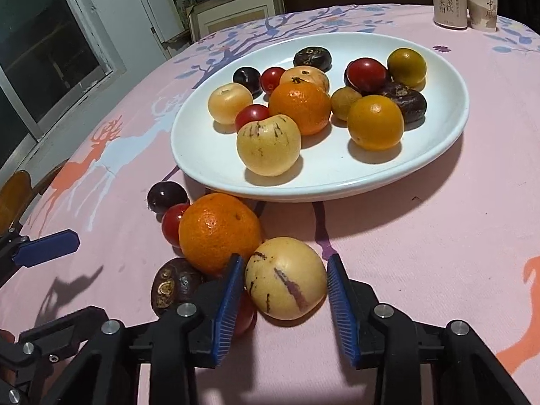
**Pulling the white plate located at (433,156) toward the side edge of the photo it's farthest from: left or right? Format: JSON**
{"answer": "left"}

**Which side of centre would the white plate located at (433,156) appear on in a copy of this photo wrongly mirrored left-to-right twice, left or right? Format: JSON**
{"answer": "right"}

